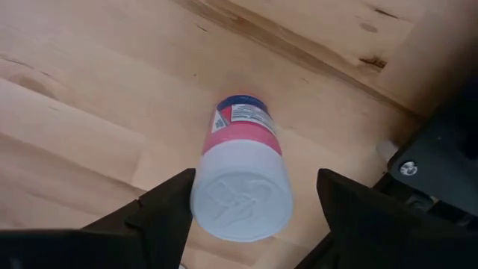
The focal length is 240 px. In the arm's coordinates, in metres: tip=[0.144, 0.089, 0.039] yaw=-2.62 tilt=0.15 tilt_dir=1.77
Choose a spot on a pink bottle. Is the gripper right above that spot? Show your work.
Pink bottle: at (243, 168)
Going straight down, the gripper lands at: (260, 177)
Gap right in the image ≈ -0.008 m
Gap up in the image ≈ 0.022 m
Image right, in the arm's axes = (cos(yaw), sin(yaw)) = (cos(-2.62), sin(-2.62)) = (-0.867, -0.498)
Image up, in the arm's axes = (-sin(yaw), cos(yaw)) = (0.498, -0.867)
Move = gap right * image right + gap up * image up = -0.008 * (-0.867, -0.498) + 0.022 * (0.498, -0.867) = (0.018, -0.015) m
Target = tip + move = (0.144, 0.089) + (0.018, -0.015) = (0.162, 0.074) m
Length of the move = sqrt(0.018^2 + (-0.015)^2) = 0.023 m
Lined up (within 0.02 m)? 0.023 >= 0.02, so no
